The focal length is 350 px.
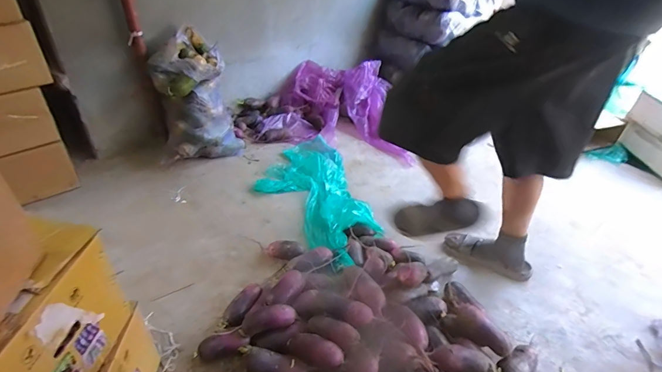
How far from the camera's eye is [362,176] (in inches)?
61.56

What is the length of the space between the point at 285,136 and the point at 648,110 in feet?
5.64

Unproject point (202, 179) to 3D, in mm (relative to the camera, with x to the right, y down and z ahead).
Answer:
(-559, -26, 1479)

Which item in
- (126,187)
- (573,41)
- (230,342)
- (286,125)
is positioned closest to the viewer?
(573,41)

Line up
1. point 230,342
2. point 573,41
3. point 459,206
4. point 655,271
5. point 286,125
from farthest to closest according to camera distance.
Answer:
1. point 286,125
2. point 655,271
3. point 459,206
4. point 230,342
5. point 573,41

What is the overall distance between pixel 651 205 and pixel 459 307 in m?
1.24

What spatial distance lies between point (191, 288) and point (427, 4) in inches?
77.23

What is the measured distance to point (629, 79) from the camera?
2.21m

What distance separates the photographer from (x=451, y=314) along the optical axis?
0.97 m

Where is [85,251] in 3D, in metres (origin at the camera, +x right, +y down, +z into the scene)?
(-0.393, 0.105, 0.532)

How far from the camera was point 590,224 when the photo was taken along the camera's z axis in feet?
4.57

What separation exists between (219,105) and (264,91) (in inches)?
23.23

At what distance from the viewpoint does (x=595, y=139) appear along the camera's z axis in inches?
74.69

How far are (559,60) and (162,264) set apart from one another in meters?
1.16

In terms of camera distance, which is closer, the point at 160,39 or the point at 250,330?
the point at 250,330

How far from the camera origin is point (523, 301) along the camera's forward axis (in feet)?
3.50

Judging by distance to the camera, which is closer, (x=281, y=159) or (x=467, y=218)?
(x=467, y=218)

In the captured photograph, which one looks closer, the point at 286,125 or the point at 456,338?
the point at 456,338

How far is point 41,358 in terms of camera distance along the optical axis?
0.45 m

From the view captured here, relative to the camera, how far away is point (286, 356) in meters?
0.82

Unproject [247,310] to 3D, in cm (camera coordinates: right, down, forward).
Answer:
(-22.8, 33.7, 92.2)

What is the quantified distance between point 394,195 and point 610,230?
2.607ft

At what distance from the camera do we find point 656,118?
1737 mm
